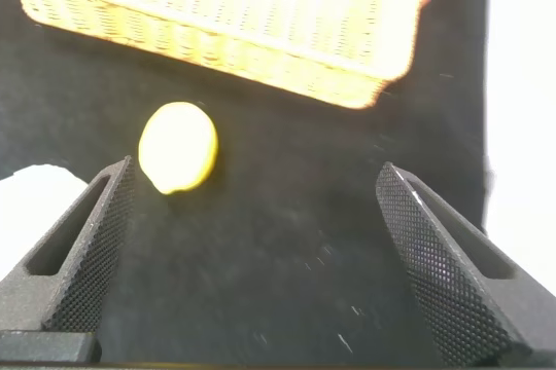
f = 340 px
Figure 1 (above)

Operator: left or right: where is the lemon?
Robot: left
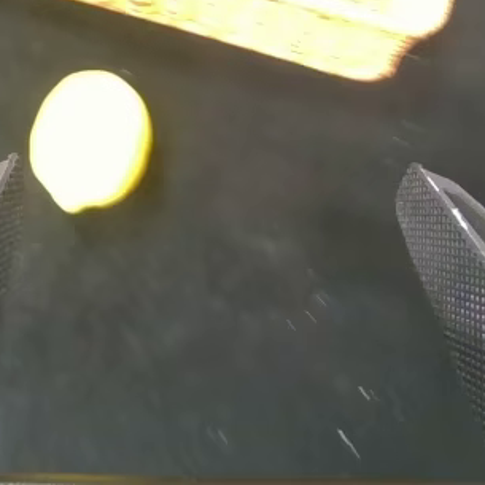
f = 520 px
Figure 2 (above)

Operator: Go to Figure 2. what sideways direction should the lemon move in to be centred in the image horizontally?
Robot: right
